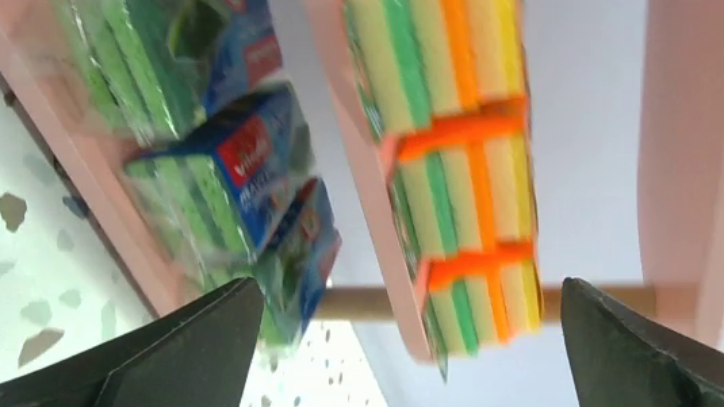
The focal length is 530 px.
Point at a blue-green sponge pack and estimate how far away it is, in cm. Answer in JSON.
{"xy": [217, 189], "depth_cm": 29.8}
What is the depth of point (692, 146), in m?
0.275
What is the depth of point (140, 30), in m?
0.245
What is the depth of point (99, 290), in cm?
32.0
